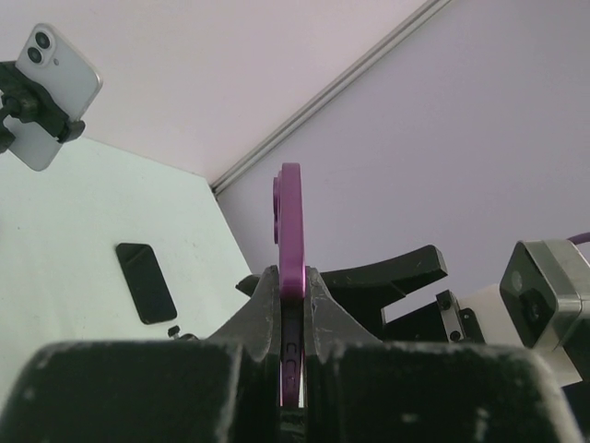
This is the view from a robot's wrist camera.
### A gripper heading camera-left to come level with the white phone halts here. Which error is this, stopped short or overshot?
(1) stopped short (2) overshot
(1)

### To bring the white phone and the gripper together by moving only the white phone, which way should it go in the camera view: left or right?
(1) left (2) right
(2)

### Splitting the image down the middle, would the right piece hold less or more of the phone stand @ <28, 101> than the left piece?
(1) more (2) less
(2)

